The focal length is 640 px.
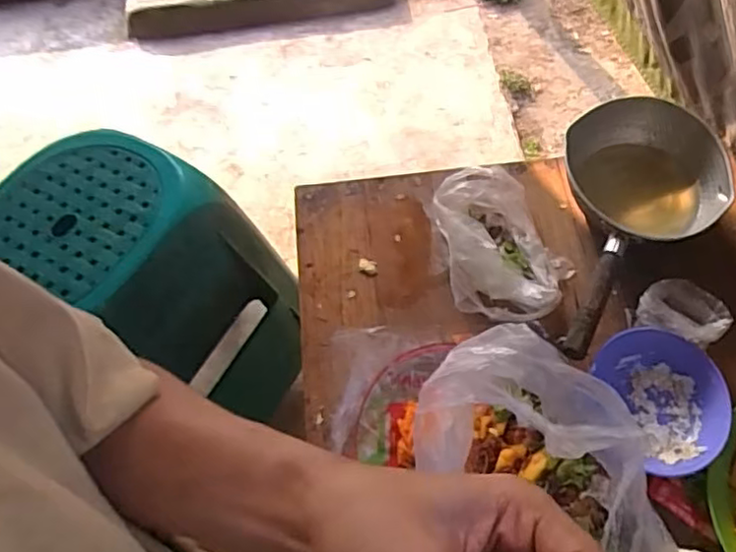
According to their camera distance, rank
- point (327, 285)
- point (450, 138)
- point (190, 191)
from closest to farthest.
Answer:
point (327, 285), point (190, 191), point (450, 138)

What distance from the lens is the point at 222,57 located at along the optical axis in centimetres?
217.4

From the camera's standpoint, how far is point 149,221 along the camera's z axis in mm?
924

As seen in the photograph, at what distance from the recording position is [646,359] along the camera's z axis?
0.700 metres

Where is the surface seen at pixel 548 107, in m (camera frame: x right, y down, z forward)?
(0.605, -0.567, 2.024)

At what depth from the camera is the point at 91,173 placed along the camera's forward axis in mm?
979

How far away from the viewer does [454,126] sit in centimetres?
198.9

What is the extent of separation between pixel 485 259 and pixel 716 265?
1.092 feet

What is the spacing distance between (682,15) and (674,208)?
415 mm

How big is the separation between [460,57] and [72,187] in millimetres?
1485

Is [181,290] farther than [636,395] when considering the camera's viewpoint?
Yes

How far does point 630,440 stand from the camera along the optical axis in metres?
0.493

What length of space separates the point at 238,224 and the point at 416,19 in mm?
1573

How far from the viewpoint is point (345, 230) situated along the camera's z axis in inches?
32.05

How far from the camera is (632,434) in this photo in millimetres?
494

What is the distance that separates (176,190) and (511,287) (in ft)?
1.661

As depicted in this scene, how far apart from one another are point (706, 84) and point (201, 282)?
0.897 meters

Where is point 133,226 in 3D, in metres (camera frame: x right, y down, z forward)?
(-0.307, -0.073, 0.925)

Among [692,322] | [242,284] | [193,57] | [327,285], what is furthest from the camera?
[193,57]

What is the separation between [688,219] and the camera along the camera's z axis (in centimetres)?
77.3

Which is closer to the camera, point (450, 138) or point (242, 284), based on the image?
point (242, 284)

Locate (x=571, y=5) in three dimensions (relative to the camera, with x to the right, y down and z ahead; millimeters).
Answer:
(795, -1065, 2297)

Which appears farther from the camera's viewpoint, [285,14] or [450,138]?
[285,14]
